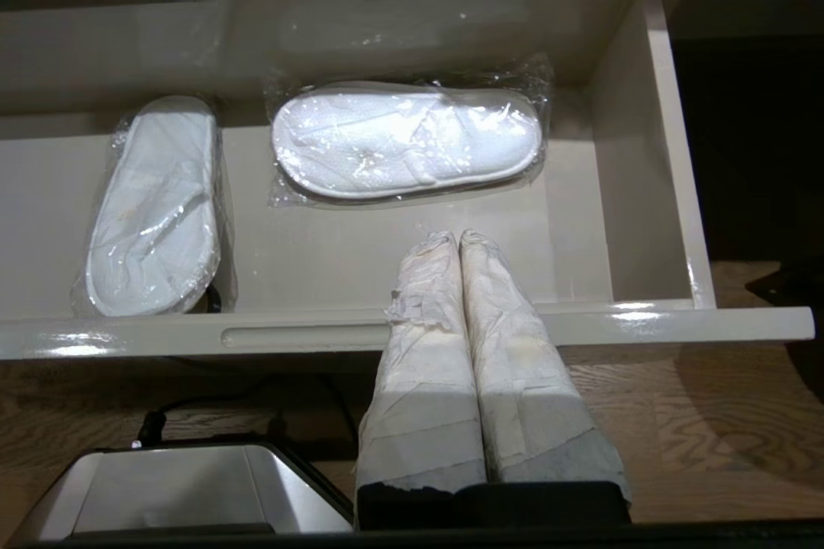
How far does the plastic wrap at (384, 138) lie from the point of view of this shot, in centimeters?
50.6 cm
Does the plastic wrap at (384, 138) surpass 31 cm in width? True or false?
False
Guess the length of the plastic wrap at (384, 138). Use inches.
11.4 in
